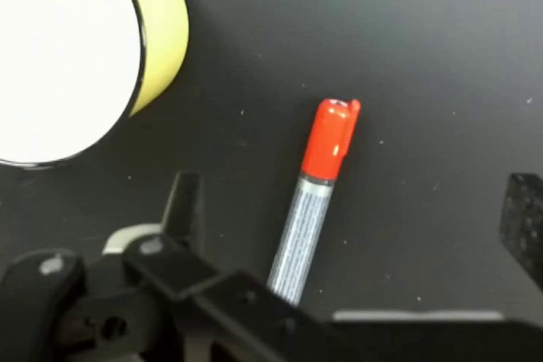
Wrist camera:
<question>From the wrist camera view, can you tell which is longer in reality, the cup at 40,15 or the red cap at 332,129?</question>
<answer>cup</answer>
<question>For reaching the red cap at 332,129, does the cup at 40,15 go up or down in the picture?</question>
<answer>down</answer>
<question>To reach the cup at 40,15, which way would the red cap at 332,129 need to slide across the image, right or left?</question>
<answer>left</answer>
